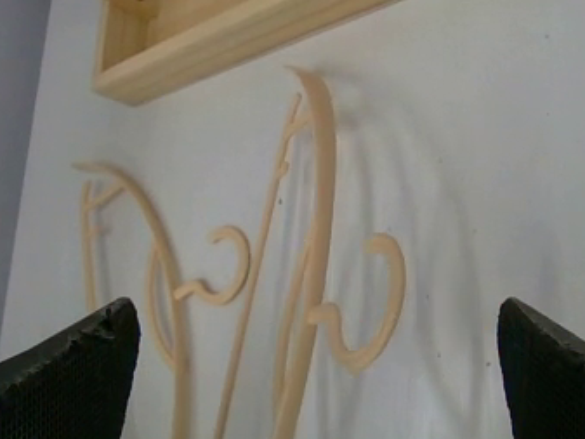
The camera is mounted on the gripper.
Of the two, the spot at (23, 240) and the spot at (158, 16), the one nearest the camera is the spot at (158, 16).
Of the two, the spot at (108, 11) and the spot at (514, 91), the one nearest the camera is the spot at (514, 91).
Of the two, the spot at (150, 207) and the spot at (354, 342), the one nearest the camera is the spot at (354, 342).
